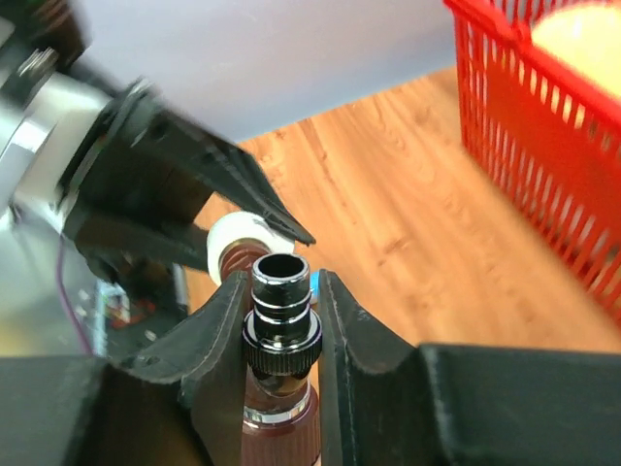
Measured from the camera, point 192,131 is 7.9 inches away.
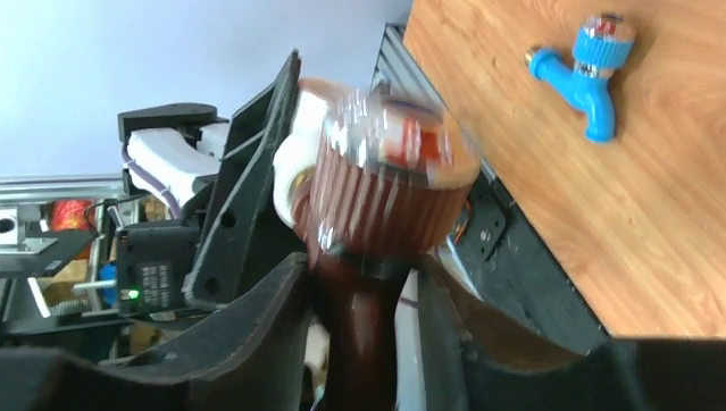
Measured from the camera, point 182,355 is 2.7 inches away.
